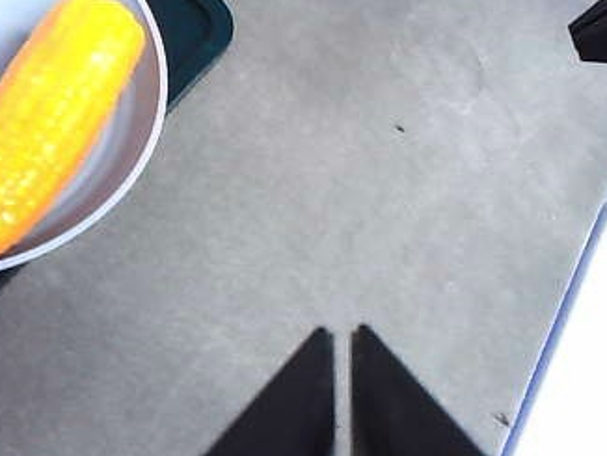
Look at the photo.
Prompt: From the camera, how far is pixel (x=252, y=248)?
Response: 41.1cm

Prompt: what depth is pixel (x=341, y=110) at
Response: 46.6cm

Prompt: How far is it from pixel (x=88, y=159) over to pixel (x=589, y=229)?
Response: 29.4cm

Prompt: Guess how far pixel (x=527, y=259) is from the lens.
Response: 47.3cm

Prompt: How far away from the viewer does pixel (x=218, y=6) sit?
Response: 45.3cm

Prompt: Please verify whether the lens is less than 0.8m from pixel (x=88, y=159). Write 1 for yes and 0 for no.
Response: 1

